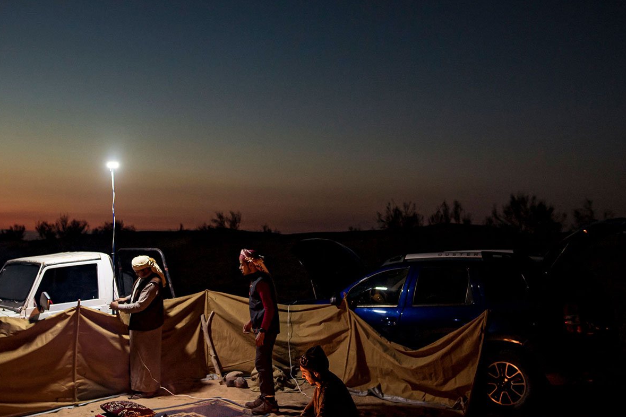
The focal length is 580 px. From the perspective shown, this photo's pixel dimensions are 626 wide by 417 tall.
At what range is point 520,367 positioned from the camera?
24.0ft

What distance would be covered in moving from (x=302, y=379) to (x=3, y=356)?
15.1 ft

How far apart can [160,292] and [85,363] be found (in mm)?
1456

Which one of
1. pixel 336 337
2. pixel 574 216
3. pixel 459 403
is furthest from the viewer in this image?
pixel 574 216

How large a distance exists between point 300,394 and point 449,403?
2.28 m

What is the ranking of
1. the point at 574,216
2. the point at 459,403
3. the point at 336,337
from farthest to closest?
the point at 574,216 > the point at 336,337 > the point at 459,403

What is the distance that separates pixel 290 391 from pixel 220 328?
1.78 meters

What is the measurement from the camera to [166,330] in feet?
30.3

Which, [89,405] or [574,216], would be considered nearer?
[89,405]

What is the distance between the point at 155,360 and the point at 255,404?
1836 millimetres

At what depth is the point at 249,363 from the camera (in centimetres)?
975

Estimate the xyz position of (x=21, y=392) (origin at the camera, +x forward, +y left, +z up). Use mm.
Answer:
(7295, 3857, -2454)

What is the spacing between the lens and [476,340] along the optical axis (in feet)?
24.5

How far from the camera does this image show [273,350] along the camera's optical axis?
383 inches

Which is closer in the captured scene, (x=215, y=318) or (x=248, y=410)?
(x=248, y=410)

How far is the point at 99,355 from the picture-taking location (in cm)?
812

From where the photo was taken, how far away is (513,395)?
7426 millimetres

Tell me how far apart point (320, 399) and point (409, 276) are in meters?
3.97

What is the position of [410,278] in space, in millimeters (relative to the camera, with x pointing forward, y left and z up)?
(8452, -1367, -1032)

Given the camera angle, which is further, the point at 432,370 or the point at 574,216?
the point at 574,216

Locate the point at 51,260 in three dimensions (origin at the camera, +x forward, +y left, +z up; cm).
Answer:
(865, 403, -82)

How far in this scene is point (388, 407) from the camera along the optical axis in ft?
26.1

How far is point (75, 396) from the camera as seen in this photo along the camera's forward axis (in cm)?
775
